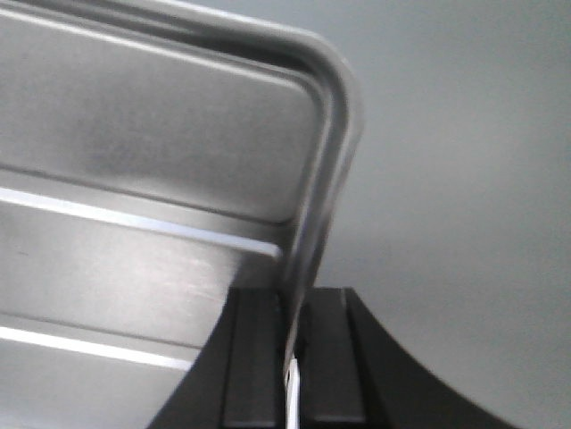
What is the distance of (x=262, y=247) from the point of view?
0.118m

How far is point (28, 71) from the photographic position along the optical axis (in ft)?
0.352

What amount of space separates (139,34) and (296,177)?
50 mm

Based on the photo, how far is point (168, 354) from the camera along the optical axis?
5.30 inches

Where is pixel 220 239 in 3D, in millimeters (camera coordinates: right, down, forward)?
(-17, 11, 119)

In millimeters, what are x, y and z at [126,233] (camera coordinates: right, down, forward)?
(-43, 9, 120)

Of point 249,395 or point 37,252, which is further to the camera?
point 37,252

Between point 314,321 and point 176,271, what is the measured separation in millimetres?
47

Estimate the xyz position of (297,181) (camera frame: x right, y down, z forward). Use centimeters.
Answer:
(0.3, -0.4, 11.5)

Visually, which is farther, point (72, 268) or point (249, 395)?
point (72, 268)

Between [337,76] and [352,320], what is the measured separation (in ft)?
0.177

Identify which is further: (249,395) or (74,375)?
(74,375)

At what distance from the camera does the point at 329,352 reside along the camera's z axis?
0.085 m

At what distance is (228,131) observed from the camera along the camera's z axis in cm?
11.1

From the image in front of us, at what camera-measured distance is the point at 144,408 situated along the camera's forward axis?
142 mm

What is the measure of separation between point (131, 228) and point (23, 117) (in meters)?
0.038

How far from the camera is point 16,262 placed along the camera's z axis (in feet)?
0.407

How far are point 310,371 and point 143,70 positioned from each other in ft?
0.253

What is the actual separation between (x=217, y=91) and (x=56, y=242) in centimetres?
6.1

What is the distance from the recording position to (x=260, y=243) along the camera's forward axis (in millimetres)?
119

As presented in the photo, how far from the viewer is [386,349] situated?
8.2 centimetres
